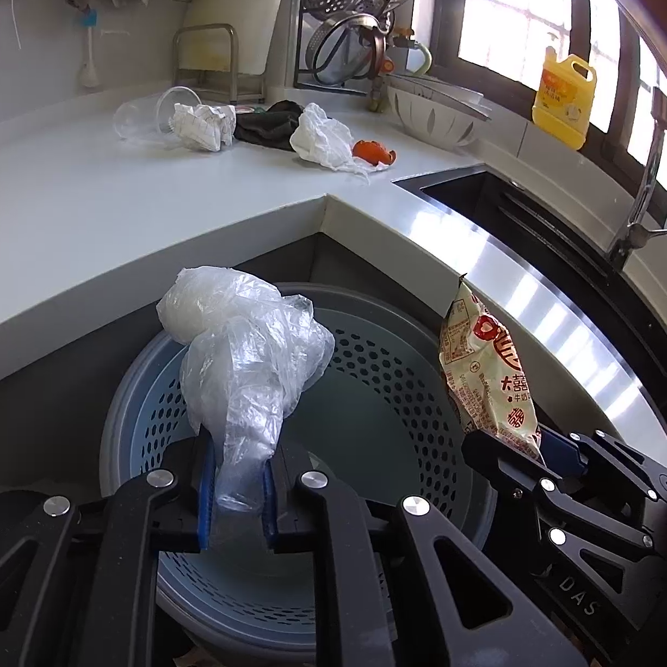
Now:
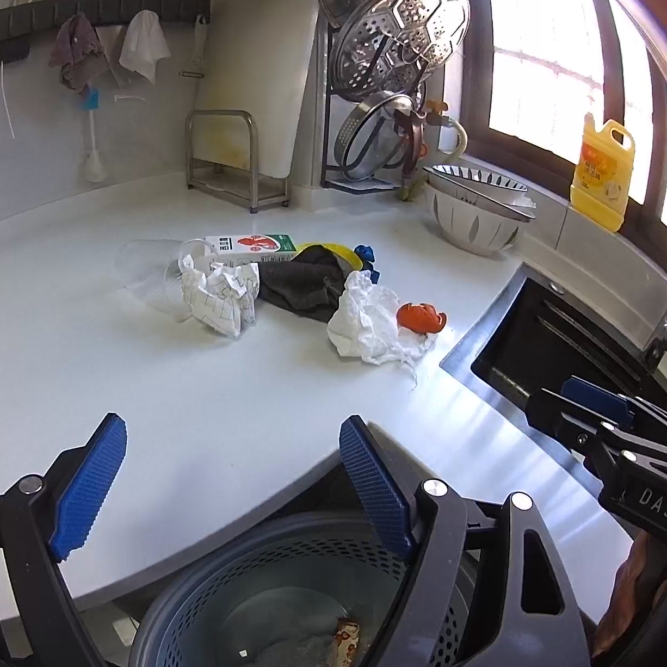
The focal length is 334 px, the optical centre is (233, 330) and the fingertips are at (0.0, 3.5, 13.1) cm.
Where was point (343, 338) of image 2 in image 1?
[304, 150]
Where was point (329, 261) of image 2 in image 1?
[294, 110]
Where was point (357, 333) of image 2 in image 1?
[314, 142]
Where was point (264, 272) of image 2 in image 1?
[240, 118]
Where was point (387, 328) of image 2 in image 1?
[340, 146]
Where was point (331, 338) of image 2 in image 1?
[294, 147]
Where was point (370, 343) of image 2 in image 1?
[326, 150]
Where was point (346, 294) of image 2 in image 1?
[304, 115]
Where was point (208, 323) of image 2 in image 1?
[193, 139]
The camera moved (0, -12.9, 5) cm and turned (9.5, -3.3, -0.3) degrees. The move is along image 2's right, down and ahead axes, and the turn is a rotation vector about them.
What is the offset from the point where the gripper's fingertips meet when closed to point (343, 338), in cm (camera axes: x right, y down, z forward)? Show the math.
In image 1: (304, 150)
Lens distortion: too large to triangulate
Depth: about 24.0 cm
Right of the camera: about 8.2 cm
Down from the camera: about 0.6 cm
Offset = (right, down, depth) - fingertips = (8.2, 0.6, 24.0) - (0.0, 3.5, 13.1) = (8.2, -2.9, 10.9) cm
Would the fingertips close on that exact spot? no
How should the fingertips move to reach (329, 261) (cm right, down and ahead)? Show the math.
In image 1: (294, 110)
Lens distortion: too large to triangulate
Depth: about 29.0 cm
Right of the camera: about 8.7 cm
Down from the camera: about -6.2 cm
Offset = (right, down, depth) - fingertips = (8.7, -6.2, 29.0) - (0.0, 3.5, 13.1) = (8.7, -9.7, 15.9) cm
Would the fingertips close on that exact spot? no
